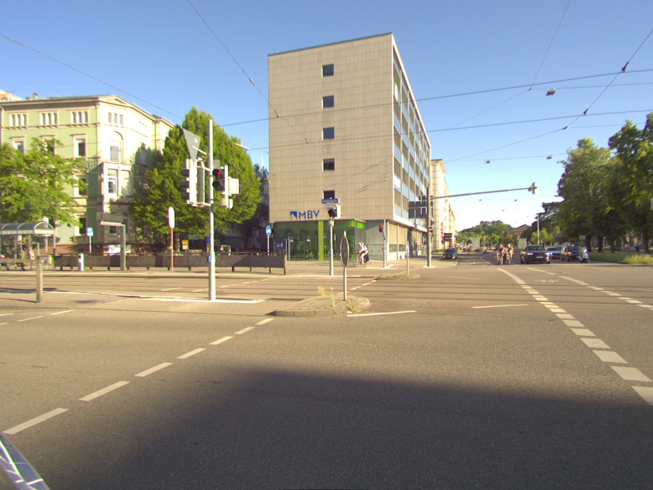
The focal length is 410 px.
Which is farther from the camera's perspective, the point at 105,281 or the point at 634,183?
the point at 634,183

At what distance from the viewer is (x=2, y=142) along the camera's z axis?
42062 millimetres

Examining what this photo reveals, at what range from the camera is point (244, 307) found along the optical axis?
8.99 metres

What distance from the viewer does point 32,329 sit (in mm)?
7271

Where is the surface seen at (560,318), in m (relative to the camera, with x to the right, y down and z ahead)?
(4.23, 1.29, 7.39)

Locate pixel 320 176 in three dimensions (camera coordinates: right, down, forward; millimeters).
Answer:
(-574, -7179, 43848)

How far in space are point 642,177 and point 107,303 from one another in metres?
62.5

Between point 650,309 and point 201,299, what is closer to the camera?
point 650,309

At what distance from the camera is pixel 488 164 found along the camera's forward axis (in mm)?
38738

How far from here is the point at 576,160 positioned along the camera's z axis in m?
68.6

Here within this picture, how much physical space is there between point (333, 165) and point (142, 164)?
21528 millimetres

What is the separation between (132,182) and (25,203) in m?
9.89

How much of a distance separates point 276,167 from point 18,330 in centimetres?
3971

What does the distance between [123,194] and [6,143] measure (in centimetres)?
1293

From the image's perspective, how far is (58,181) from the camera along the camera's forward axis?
37.1 m

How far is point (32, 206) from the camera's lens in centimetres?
3429

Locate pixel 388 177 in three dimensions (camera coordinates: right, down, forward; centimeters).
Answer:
(630, -671, 4156)

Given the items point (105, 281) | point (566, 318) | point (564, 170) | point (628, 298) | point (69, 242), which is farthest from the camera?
point (564, 170)

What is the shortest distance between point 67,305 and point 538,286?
46.7 ft

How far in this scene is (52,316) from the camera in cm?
872

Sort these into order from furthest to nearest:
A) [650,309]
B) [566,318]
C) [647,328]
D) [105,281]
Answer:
[105,281]
[650,309]
[566,318]
[647,328]

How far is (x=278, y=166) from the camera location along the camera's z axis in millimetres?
45485

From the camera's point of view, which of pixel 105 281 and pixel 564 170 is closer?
pixel 105 281
